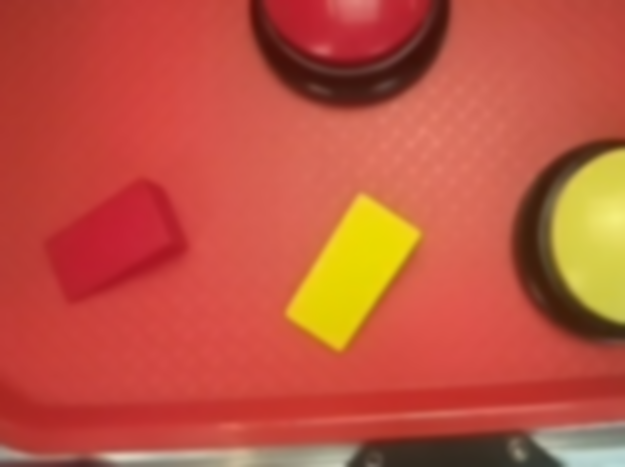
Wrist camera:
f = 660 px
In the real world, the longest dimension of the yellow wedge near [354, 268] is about six centimetres.
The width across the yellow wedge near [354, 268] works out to three centimetres.
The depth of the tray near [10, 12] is twenty-nine centimetres.
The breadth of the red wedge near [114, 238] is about three centimetres.
